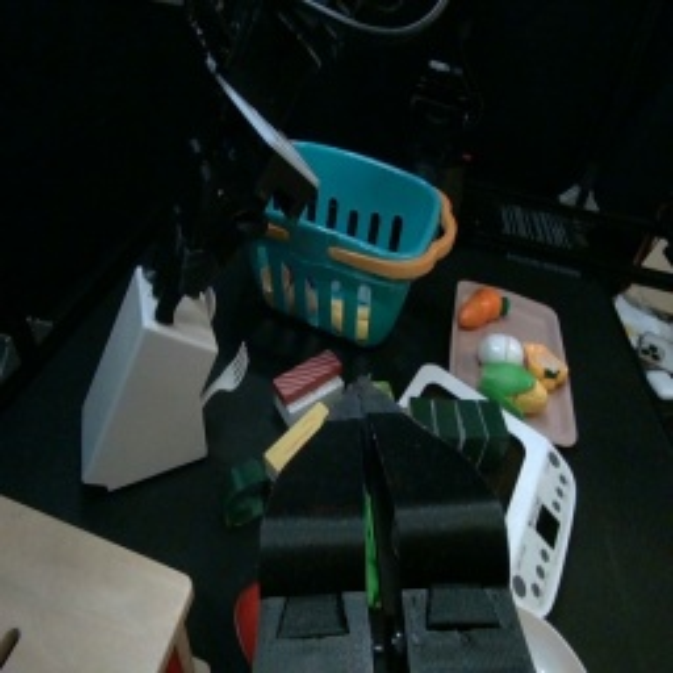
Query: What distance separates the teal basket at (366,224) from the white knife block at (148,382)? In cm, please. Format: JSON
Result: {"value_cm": 34.7}
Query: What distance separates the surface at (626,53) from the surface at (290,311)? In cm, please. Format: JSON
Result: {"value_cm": 72.9}
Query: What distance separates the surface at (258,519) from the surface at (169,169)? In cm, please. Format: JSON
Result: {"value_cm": 69.9}
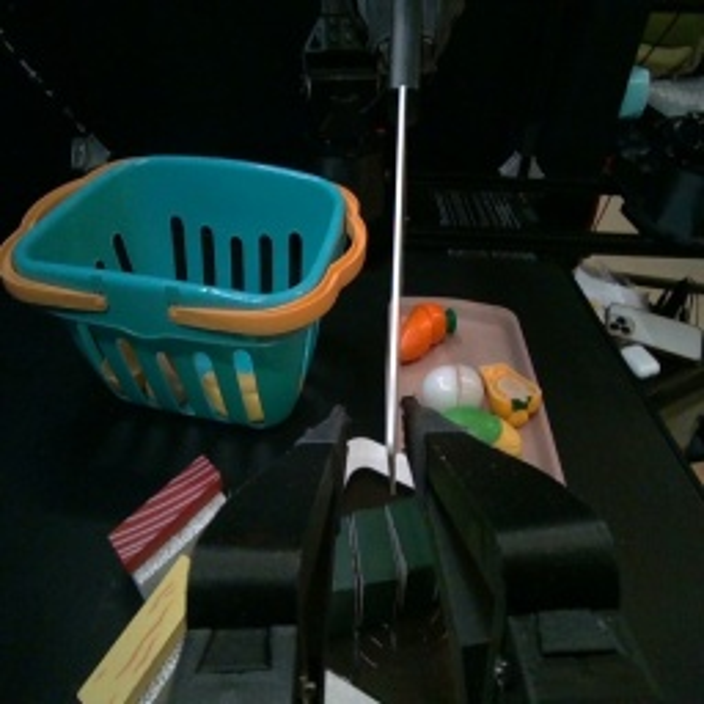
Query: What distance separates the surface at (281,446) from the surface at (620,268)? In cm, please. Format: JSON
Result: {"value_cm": 93.2}
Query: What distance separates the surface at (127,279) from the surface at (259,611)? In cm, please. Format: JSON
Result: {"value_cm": 25.1}
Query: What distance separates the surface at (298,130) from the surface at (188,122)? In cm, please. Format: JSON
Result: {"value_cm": 18.0}
